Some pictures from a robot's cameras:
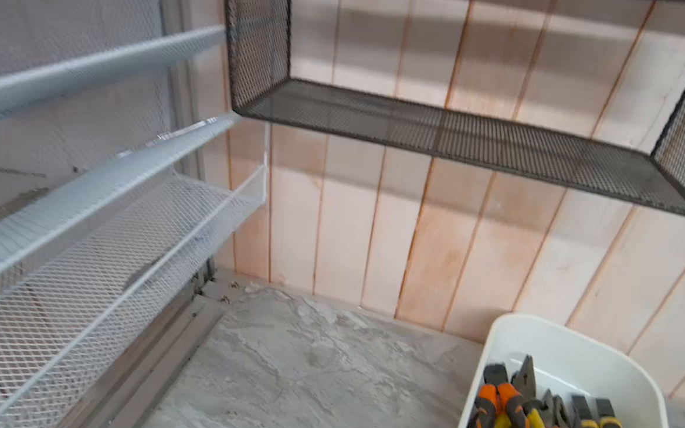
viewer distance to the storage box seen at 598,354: 0.41 metres
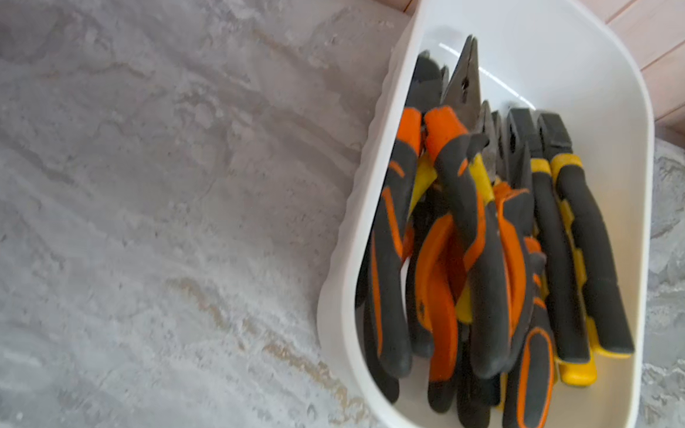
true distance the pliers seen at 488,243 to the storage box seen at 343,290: 0.07 metres
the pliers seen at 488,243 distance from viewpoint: 0.17 metres
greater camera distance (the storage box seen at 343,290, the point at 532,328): the point at 532,328
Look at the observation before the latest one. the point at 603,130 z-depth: 0.36 metres
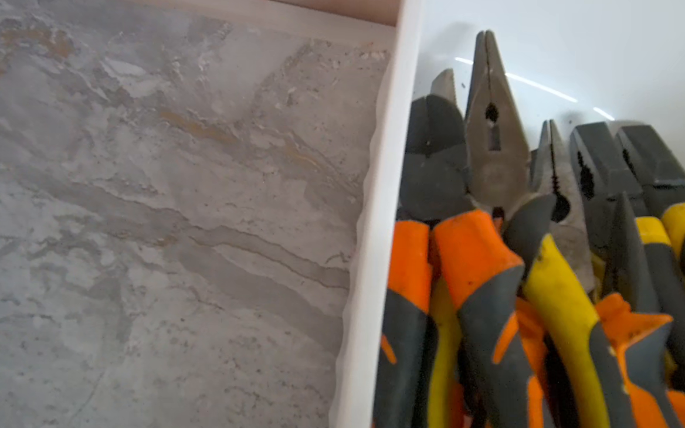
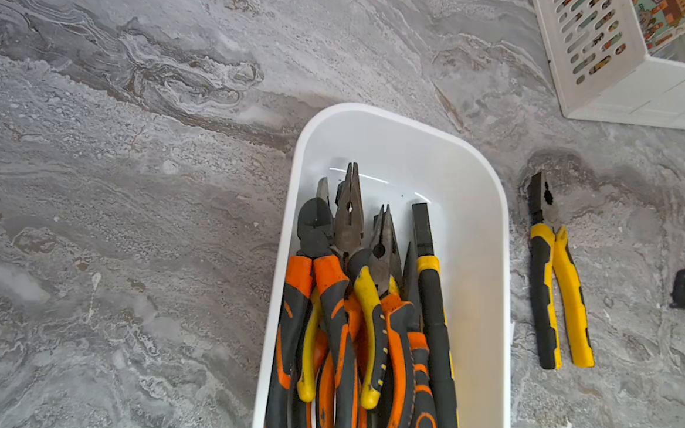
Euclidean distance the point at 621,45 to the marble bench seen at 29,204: 0.51 metres
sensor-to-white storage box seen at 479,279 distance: 0.29 metres
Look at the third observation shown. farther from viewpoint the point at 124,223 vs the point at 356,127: the point at 356,127
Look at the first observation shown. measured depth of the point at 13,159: 0.29 metres
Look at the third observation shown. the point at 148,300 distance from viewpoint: 0.13 metres
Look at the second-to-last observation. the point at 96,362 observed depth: 0.12 metres
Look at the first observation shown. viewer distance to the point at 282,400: 0.38 metres
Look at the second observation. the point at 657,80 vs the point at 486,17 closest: the point at 486,17
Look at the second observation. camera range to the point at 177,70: 0.21 metres
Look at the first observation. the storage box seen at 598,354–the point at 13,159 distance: 0.55 metres
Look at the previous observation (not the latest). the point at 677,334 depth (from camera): 0.12 metres
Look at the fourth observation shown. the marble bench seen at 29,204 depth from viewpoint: 0.25 metres
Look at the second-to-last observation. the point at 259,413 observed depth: 0.13 metres
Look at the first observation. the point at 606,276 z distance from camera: 0.41 metres
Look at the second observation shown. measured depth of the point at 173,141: 0.20 metres
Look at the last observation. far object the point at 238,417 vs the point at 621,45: the point at 621,45
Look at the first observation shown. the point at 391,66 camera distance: 0.39 metres
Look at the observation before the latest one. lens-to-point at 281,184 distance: 0.16 metres
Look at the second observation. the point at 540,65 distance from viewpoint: 0.27 metres
